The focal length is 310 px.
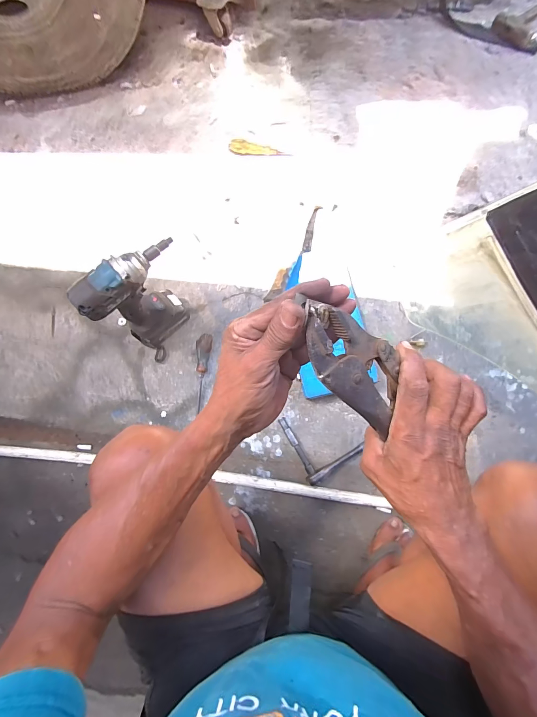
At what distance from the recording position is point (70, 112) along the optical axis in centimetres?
80.3

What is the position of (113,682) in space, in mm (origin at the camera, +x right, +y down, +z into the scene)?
(-283, 592, 569)

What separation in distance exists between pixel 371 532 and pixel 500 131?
3.155ft

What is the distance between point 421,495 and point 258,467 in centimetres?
42.6

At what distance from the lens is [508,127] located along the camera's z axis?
2.459 ft

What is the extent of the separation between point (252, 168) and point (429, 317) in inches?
21.96

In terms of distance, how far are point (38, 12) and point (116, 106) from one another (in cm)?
19.1

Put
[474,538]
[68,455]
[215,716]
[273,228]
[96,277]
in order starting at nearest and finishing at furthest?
1. [215,716]
2. [474,538]
3. [96,277]
4. [68,455]
5. [273,228]

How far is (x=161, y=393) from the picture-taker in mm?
677

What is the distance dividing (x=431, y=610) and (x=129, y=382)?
0.630 metres

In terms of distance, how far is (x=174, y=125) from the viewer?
79.0 centimetres

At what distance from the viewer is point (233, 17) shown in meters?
0.824

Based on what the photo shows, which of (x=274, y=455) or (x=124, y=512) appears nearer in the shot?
(x=124, y=512)

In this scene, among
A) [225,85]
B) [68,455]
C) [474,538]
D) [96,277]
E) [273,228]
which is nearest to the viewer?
[474,538]

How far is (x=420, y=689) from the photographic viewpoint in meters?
0.332

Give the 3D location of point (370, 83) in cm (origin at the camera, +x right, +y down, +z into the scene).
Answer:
(26.0, -69.7, 79.0)

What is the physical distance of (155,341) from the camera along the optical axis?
0.662m

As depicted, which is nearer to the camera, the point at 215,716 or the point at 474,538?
the point at 215,716

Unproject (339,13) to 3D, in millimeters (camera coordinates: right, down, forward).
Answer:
(188, -914, 826)

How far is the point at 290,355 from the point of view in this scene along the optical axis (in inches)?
11.21

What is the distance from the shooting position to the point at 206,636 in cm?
35.7

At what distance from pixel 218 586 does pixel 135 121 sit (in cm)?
100.8
